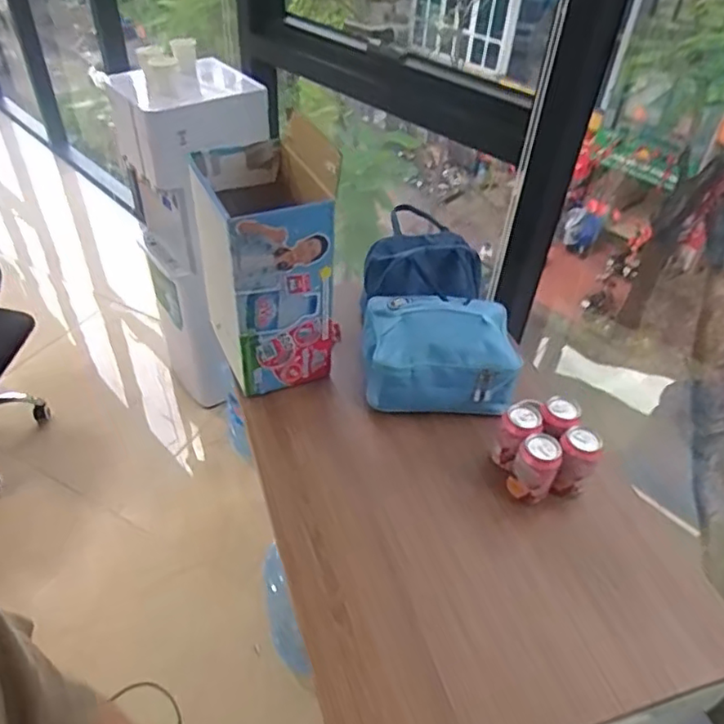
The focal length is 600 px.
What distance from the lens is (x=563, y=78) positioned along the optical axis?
1.204 metres

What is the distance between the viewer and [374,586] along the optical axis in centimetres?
86.6

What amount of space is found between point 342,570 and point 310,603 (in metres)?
0.071

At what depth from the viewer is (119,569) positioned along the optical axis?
1.725 meters

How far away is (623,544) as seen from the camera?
38.03 inches

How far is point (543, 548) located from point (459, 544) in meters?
0.131

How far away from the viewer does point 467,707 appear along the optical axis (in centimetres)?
76.1

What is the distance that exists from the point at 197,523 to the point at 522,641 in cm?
117.7

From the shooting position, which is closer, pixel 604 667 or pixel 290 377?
pixel 604 667

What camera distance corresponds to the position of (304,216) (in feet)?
3.039

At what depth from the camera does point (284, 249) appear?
0.958m

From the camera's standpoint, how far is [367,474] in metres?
1.004

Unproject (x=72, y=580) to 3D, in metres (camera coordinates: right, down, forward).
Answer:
(-0.855, 0.645, 1.709)

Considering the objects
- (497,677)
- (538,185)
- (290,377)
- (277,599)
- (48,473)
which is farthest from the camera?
(48,473)

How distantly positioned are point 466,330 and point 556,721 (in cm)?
61.2

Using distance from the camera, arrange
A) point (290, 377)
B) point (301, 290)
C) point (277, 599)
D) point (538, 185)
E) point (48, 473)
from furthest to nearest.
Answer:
point (48, 473)
point (277, 599)
point (538, 185)
point (290, 377)
point (301, 290)

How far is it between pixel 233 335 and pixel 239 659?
91.8 centimetres

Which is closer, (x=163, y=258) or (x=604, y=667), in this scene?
(x=604, y=667)

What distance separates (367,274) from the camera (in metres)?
1.194

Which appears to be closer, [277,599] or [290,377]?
[290,377]

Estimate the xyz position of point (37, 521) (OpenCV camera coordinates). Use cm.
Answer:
(-100.5, 49.5, 179.7)

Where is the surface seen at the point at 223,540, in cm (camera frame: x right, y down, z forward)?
(-40.7, 52.4, 172.5)

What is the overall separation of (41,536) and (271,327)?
1252 mm
